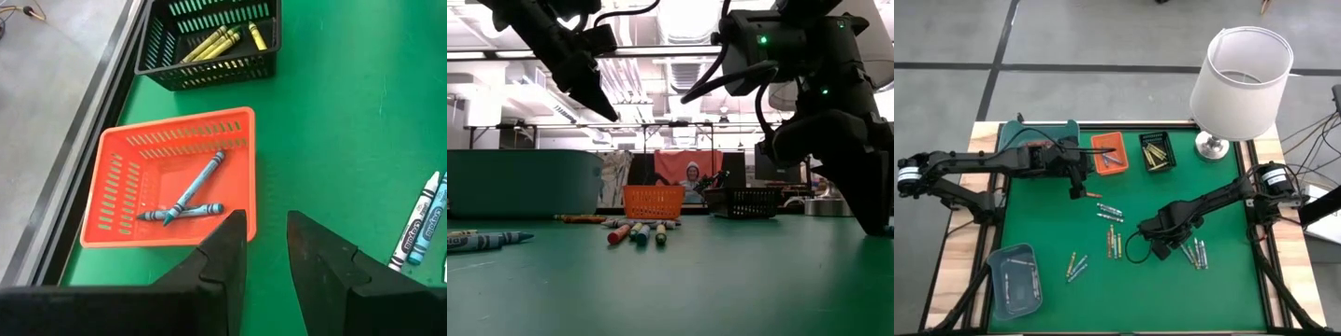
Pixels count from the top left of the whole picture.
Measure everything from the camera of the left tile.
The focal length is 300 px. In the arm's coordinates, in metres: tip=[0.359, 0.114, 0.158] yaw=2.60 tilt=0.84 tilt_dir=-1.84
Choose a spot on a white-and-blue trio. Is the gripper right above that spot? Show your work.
White-and-blue trio: at (433, 222)
Spot straight below the gripper: (309, 275)
Gap right in the picture ≈ 0.098 m
Gap up in the picture ≈ 0.035 m
Picture right, in the arm's axes = (cos(yaw), sin(yaw)) = (cos(2.60), sin(2.60)) = (-0.857, 0.516)
Picture up, in the arm's axes = (-sin(yaw), cos(yaw)) = (-0.516, -0.857)
Move = gap right × picture right + gap up × picture up = 0.098 × (-0.857, 0.516) + 0.035 × (-0.516, -0.857) = (-0.102, 0.021) m
Goal = tip + move = (0.359, 0.114) + (-0.102, 0.021) = (0.257, 0.135) m
Length of the move = √((-0.102)² + 0.021²) = 0.104 m
Lined up (within 0.02 m)? 0.104 ≥ 0.02, so no
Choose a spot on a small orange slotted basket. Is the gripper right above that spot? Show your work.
Small orange slotted basket: at (130, 182)
Spot straight below the gripper: (309, 275)
Gap right in the picture ≈ -0.170 m
Gap up in the picture ≈ 0.094 m
Picture right, in the arm's axes = (cos(yaw), sin(yaw)) = (cos(2.60), sin(2.60)) = (-0.857, 0.516)
Picture up, in the arm's axes = (-sin(yaw), cos(yaw)) = (-0.516, -0.857)
Move = gap right × picture right + gap up × picture up = -0.170 × (-0.857, 0.516) + 0.094 × (-0.516, -0.857) = (0.097, -0.168) m
Goal = tip + move = (0.359, 0.114) + (0.097, -0.168) = (0.456, -0.054) m
Length of the move = √(0.097² + (-0.168)²) = 0.194 m
Lined up (within 0.02 m)? 0.194 ≥ 0.02, so no
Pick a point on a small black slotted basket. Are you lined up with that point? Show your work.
Small black slotted basket: at (209, 64)
Spot straight below the gripper: (309, 275)
Gap right in the picture ≈ -0.075 m
Gap up in the picture ≈ 0.200 m
Picture right, in the arm's axes = (cos(yaw), sin(yaw)) = (cos(2.60), sin(2.60)) = (-0.857, 0.516)
Picture up, in the arm's axes = (-sin(yaw), cos(yaw)) = (-0.516, -0.857)
Move = gap right × picture right + gap up × picture up = -0.075 × (-0.857, 0.516) + 0.200 × (-0.516, -0.857) = (-0.039, -0.210) m
Goal = tip + move = (0.359, 0.114) + (-0.039, -0.210) = (0.320, -0.096) m
Length of the move = √((-0.039)² + (-0.210)²) = 0.214 m
Lined up (within 0.02 m)? 0.214 ≥ 0.02, so no
